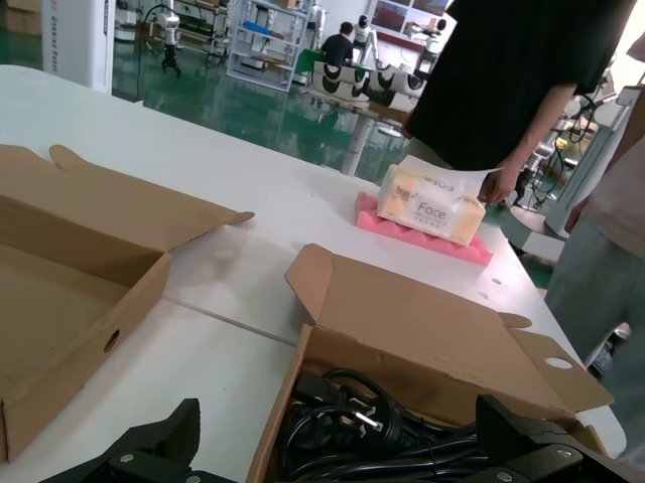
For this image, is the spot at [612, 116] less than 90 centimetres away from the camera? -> No.
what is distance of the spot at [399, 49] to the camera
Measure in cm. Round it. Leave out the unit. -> 650
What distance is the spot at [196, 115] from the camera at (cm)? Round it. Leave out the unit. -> 413
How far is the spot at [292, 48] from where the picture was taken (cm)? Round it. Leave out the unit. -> 638
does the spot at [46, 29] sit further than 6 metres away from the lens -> No.
